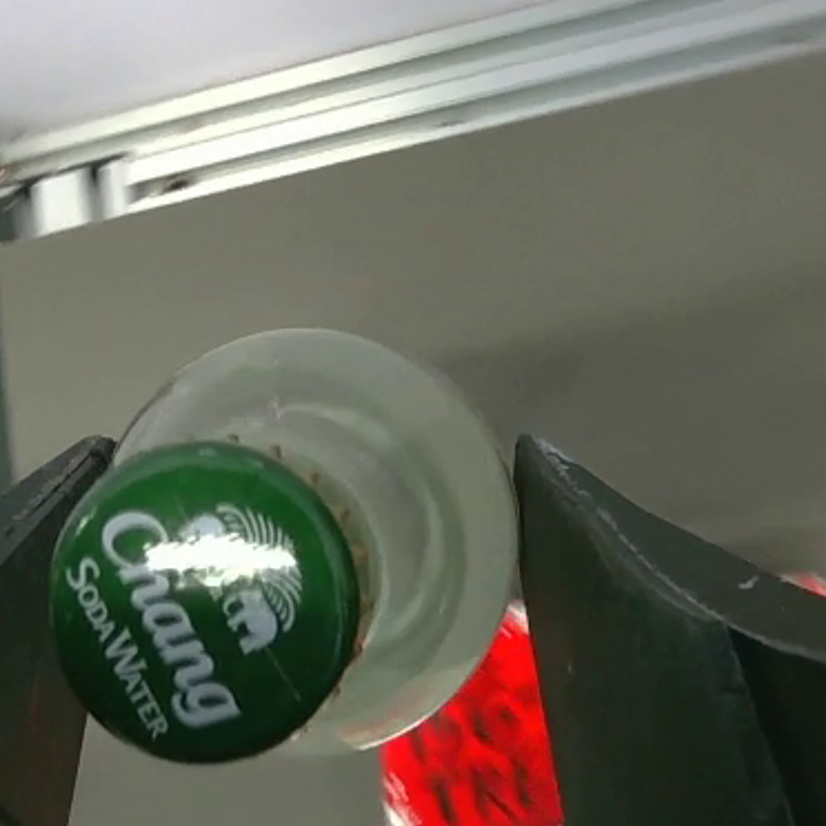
Query: Determine the distance from the green cap near [205, 600] to the bottle near [285, 569]. (Unit: inches) Tell me briefly.
Result: 0.3 inches or so.
Query: Let me know the depth of the green cap. (Unit: inches) Tell me briefly.
Result: Maybe 2.7 inches.
Query: Planning a pinch grasp on the green cap: how wide is it, in inches? Answer in a sentence.
Result: My estimate is 1.0 inches.
Query: Give the depth of the bottle relative to the camera. (Unit: inches) Answer in a sentence.
Result: The depth is 2.7 inches.
